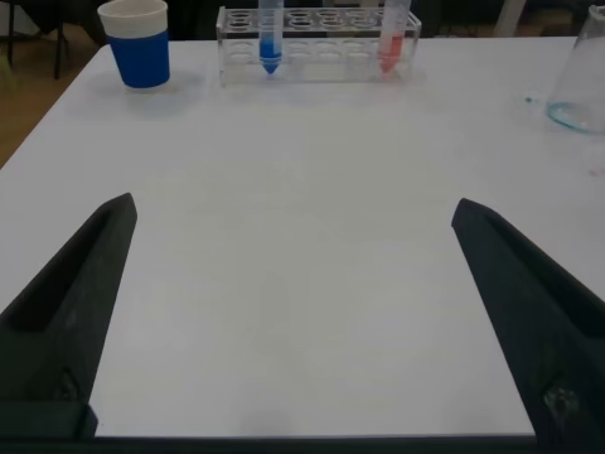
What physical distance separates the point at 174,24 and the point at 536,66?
740 mm

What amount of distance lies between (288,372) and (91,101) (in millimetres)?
403

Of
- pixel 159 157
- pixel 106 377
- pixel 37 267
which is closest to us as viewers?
pixel 106 377

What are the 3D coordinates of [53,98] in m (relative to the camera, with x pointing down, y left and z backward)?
(-0.663, 1.285, -1.966)

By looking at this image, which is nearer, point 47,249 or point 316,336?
point 316,336

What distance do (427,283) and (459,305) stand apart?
0.03 meters

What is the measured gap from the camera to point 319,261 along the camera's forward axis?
302 mm

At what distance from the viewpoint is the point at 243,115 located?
1.479ft

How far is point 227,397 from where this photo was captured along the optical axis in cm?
22.6

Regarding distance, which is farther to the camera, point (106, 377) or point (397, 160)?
point (397, 160)

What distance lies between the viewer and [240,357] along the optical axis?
243 millimetres

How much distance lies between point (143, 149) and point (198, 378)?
252 millimetres

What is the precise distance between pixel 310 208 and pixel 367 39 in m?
0.32

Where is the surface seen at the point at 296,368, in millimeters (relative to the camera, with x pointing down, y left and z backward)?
(84, 4, -242)

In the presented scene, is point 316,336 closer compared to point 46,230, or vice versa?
point 316,336

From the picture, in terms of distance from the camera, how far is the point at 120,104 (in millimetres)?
457

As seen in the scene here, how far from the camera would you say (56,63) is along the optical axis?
2.14 metres

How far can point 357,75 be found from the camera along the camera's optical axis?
52.7cm

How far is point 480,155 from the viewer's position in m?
0.41

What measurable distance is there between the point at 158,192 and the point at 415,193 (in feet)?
0.74

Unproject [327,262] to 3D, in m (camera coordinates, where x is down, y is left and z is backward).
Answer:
(0.026, -0.017, -0.302)

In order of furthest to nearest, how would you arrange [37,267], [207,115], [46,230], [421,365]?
[207,115] > [46,230] > [37,267] > [421,365]

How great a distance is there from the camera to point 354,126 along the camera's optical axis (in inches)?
17.46
